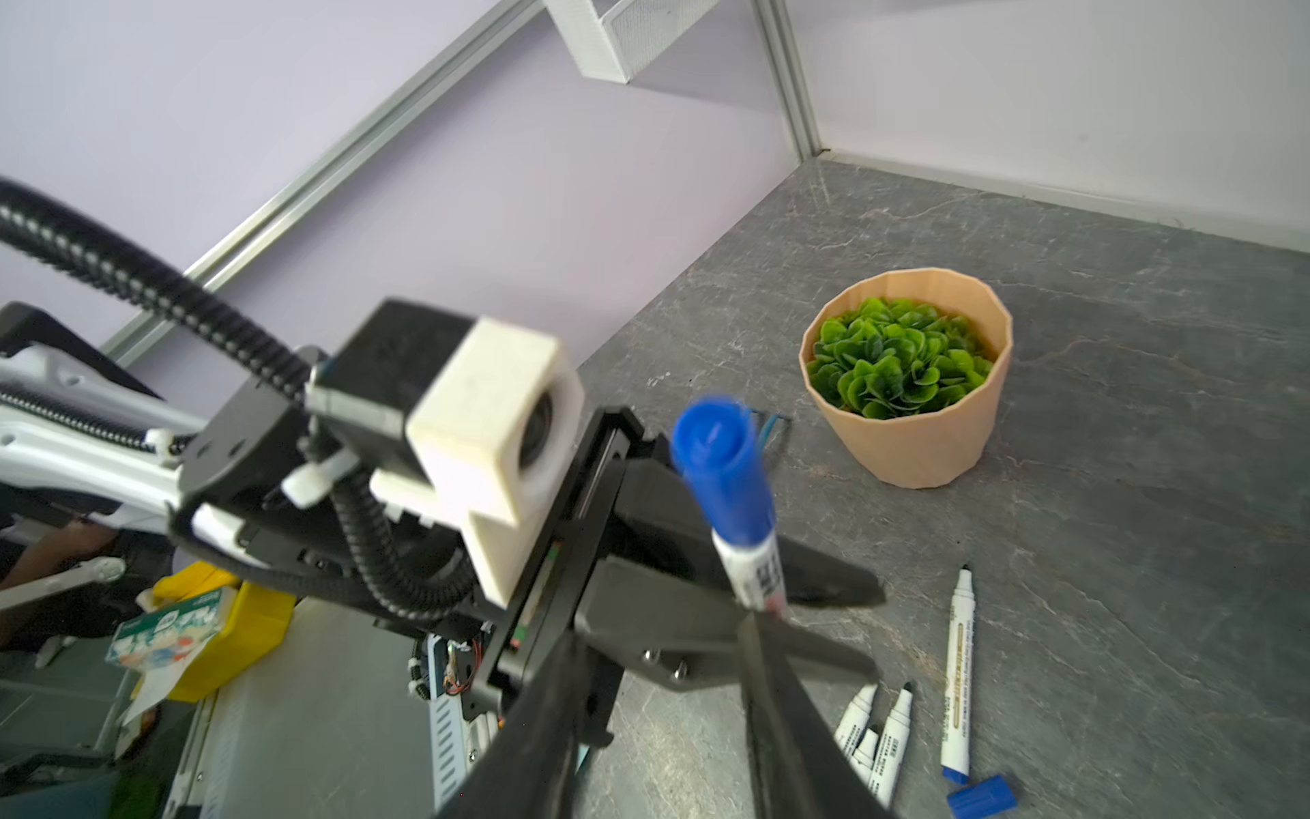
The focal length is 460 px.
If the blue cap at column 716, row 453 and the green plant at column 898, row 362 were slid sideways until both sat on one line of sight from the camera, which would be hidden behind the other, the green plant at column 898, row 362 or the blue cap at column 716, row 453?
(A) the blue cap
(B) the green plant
(B) the green plant
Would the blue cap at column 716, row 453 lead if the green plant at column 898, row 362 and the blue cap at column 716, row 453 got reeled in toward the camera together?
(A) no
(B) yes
(B) yes
